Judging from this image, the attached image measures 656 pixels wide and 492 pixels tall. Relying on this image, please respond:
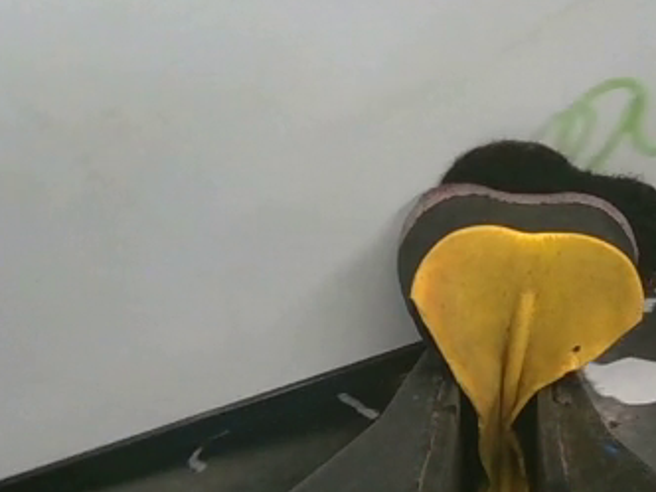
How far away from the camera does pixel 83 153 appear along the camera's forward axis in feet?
0.399

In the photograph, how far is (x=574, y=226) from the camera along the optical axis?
0.375 ft

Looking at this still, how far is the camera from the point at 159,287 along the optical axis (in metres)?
0.137

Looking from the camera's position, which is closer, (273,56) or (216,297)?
(273,56)

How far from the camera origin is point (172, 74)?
0.377ft

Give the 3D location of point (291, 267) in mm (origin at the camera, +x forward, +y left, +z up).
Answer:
(136, 5, -3)

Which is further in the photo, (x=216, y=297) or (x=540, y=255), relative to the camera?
(x=216, y=297)

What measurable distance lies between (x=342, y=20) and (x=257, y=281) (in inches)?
1.77

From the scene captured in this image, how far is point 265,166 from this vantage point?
4.89 inches

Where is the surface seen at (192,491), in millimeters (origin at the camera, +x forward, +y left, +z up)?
(183, 27, -51)

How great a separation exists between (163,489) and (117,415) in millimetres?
34

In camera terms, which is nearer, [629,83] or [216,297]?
[629,83]

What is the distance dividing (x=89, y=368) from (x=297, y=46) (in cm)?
6.6

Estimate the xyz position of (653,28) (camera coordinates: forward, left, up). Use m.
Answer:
(0.113, -0.045, 0.030)

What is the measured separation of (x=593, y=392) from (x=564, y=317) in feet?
0.295

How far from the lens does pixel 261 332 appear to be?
0.145 m

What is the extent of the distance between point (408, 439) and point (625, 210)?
0.054 m

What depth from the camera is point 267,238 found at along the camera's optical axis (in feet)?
0.434

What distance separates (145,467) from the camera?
18.4cm

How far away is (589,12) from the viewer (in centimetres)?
11.2

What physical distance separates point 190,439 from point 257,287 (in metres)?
0.060
